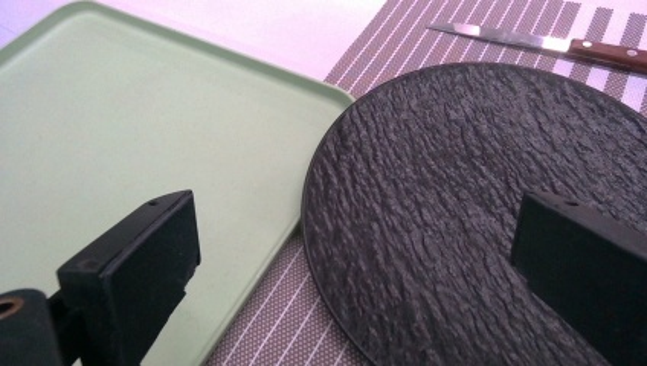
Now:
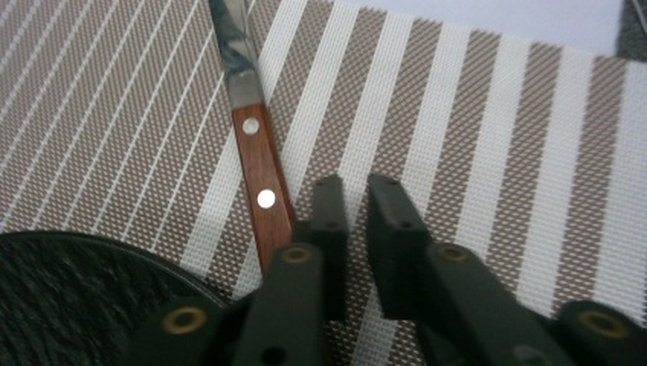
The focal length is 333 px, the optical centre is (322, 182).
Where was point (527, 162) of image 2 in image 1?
out of view
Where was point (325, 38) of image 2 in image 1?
[610, 24]
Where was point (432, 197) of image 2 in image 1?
out of view
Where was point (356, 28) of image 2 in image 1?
[629, 21]
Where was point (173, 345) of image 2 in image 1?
on the gripper
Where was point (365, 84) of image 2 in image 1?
[639, 43]
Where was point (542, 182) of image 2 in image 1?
out of view
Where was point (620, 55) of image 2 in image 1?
out of view
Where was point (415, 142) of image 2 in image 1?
out of view
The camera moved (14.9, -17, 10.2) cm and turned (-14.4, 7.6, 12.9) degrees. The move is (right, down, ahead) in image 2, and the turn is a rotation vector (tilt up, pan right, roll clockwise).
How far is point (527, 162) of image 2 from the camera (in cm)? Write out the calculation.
Match in image 1: out of view, so can't triangulate
Depth by eye: about 11.6 cm
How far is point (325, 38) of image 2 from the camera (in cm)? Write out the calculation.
Match in image 1: (610, 24)
Lens distortion: small
Without the rotation = (610, 24) rotated by (14.4, -7.6, -12.9) degrees = (531, -136)
Disparity in x = 531 - 325 = 206 px
Pixels from centre = 531 - 322 = 209 px
Depth = (focal length * move right - pixels from centre * move ahead) / disparity = (333 * 14.9 - 209 * 10.2) / 206 = (4961.7 - 2131.8) / 206 = 2829.9 / 206 = 13.7 cm
